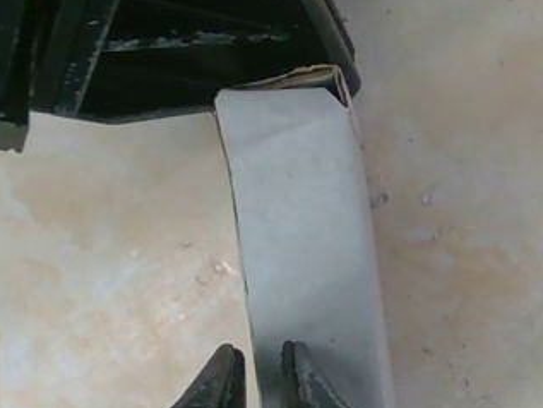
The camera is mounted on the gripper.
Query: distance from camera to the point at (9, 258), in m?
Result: The depth is 0.240 m.
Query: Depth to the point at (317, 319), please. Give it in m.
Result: 0.145 m from the camera.
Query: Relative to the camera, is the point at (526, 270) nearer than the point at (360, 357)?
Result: No.
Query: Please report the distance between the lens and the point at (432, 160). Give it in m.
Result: It's roughly 0.223 m from the lens.
